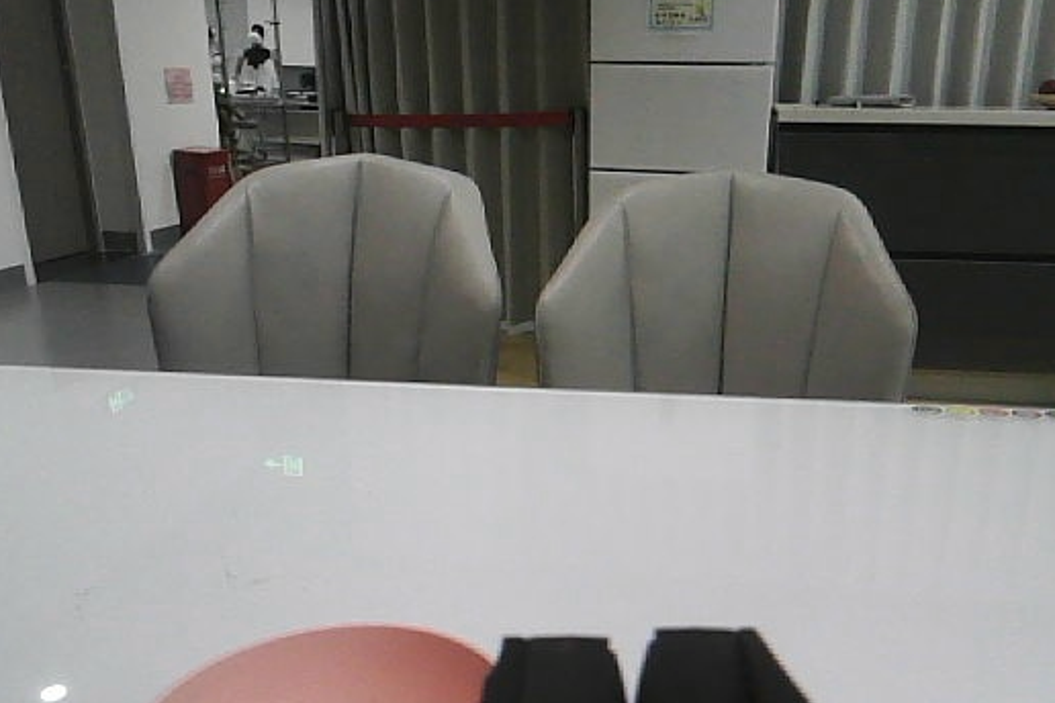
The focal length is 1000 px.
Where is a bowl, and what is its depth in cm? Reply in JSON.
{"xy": [348, 701], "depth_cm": 41.5}
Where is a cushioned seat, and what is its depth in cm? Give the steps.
Pixel: (348, 264)
Edge pixels: (165, 259), (496, 272)
Size in the image = √((496 - 165)² + (272 - 259)²) = 331 px
Real size ≈ 43.9 cm
Distance = focal length · real size / size in the image = 1000 · 43.9 / 331 = 132.6 cm
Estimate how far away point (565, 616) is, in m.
0.54
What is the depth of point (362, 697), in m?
0.42
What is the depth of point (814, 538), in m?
0.64
